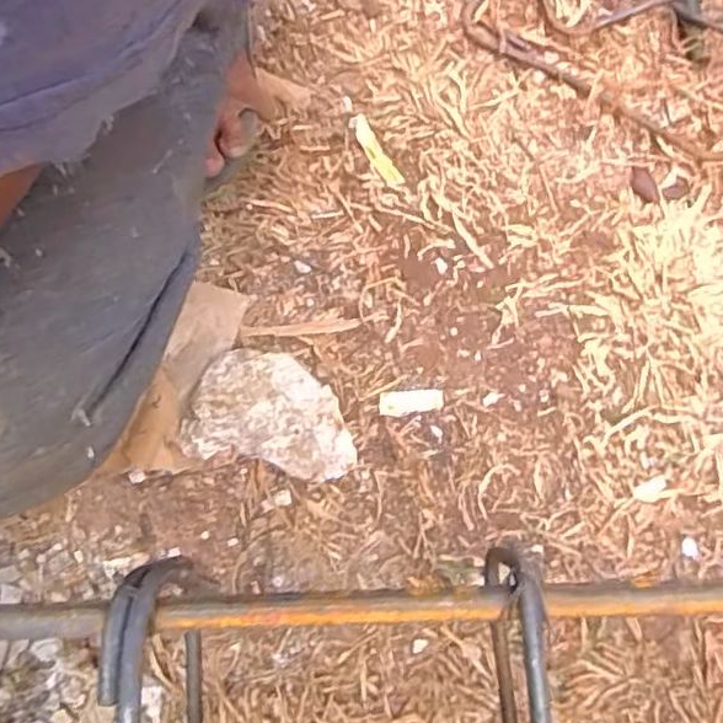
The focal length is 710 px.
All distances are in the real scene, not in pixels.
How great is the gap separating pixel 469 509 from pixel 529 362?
0.383 feet

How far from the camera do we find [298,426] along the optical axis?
462 mm

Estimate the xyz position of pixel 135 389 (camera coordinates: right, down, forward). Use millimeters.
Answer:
(-96, 12, 306)

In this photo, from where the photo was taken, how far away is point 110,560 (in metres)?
0.46

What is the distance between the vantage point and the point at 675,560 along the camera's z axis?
0.49 m

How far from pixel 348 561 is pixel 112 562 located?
15.3 cm

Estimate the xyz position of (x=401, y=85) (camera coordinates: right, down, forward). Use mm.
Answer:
(33, -225, 582)

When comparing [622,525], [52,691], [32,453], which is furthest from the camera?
[622,525]

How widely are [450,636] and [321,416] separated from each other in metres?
0.17

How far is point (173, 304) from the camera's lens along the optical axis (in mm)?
320

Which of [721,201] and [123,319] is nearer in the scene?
[123,319]

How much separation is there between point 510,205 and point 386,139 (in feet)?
0.36

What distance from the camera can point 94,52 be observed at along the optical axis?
14.1cm

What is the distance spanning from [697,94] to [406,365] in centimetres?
35.1

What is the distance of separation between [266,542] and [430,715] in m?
0.15

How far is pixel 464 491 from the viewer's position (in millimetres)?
494

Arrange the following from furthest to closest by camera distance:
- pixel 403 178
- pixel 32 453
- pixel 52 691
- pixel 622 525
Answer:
pixel 403 178, pixel 622 525, pixel 52 691, pixel 32 453

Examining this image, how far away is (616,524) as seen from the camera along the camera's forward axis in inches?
19.73

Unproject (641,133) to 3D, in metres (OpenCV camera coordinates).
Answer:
(0.231, -0.188, 0.587)

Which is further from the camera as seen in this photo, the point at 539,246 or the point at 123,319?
the point at 539,246

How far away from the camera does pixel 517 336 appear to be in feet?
1.73

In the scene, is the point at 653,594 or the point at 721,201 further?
the point at 721,201

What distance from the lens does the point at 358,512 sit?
48.0 cm
